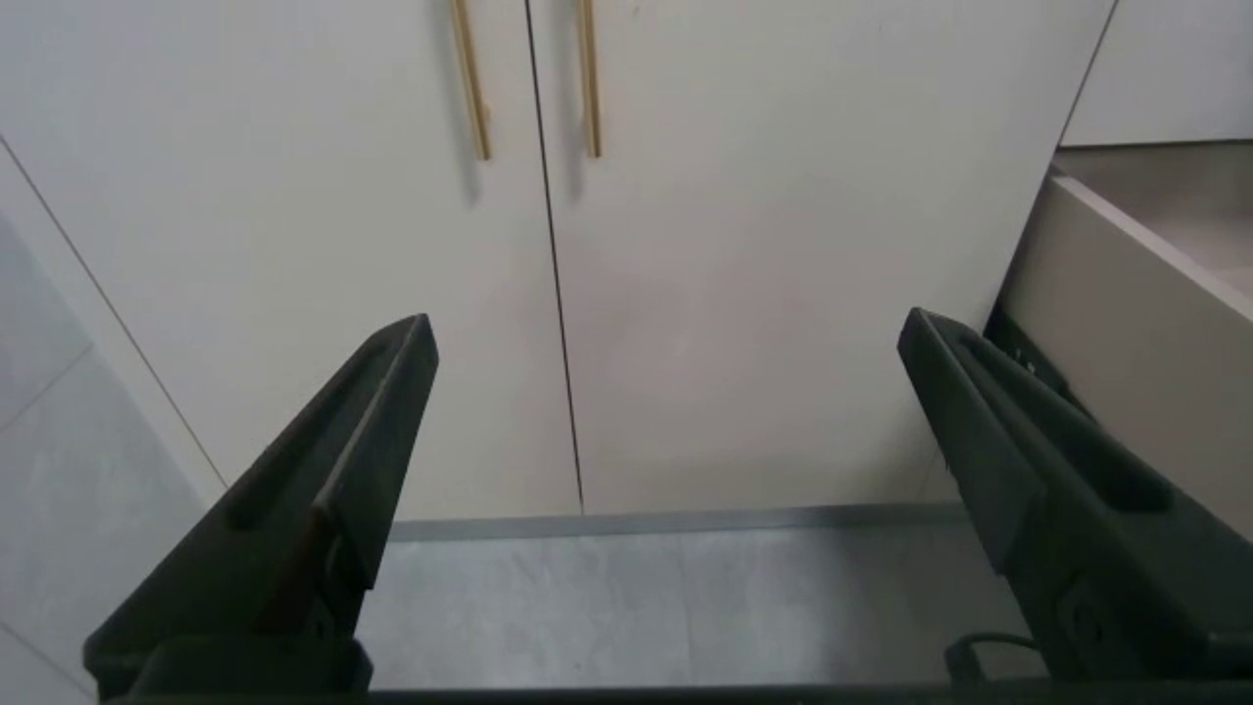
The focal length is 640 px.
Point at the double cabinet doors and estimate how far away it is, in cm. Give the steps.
Location: (744, 292)
Edge pixels: (83, 259), (1007, 259)
Size in pixels = 1007 − 83 = 924 px
True size ≈ 77.9 cm
Distance from the camera = focal length × true size / size in pixels = 640 × 77.9 / 924 = 54.0 cm
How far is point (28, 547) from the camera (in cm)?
49.9
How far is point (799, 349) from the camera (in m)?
0.609
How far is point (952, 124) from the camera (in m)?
0.477
